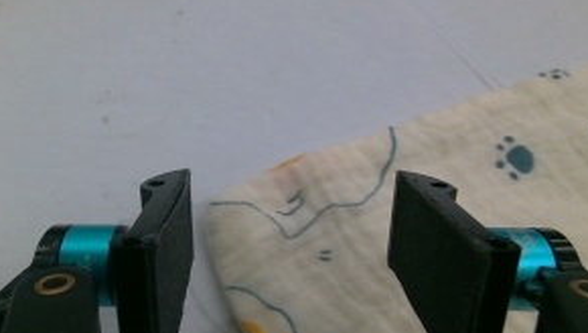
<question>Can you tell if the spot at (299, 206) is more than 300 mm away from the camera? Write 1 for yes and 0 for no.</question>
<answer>0</answer>
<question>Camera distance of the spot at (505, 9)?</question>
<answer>about 229 mm</answer>
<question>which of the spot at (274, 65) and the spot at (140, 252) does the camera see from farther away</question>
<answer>the spot at (274, 65)</answer>
